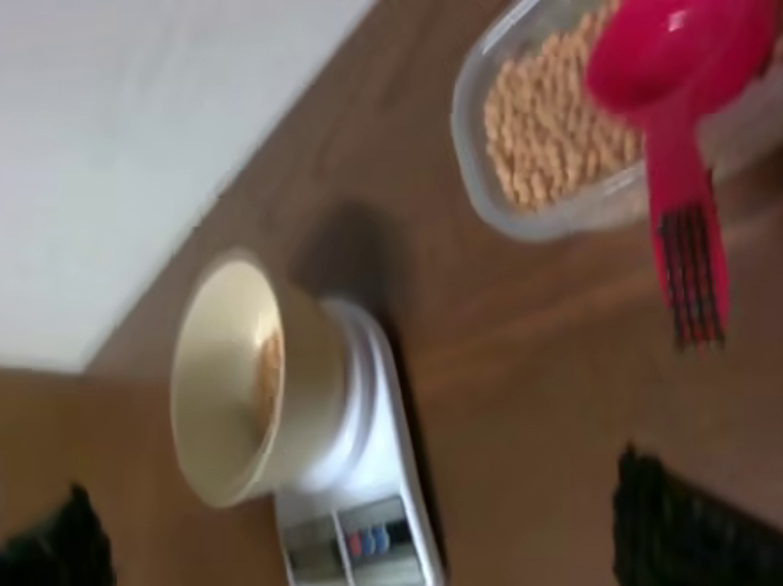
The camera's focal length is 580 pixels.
Q1. By how much, and which way, is the scale at column 353, row 521 off to the side of the gripper?
A1. Right by 0.9 centimetres.

Q2. left or right for the red plastic scoop at column 684, row 50
Options: left | right
A2. right

Q3. Along the gripper frame's vertical axis, how far is the red plastic scoop at column 684, row 50 from where the gripper points?
Options: up by 7.3 centimetres | down by 7.3 centimetres
A3. up by 7.3 centimetres

Q4. How far forward of the tool tip is the red plastic scoop at column 684, row 50, along the tool axis?
Options: 17.7 centimetres | 35.6 centimetres | 8.8 centimetres
A4. 17.7 centimetres

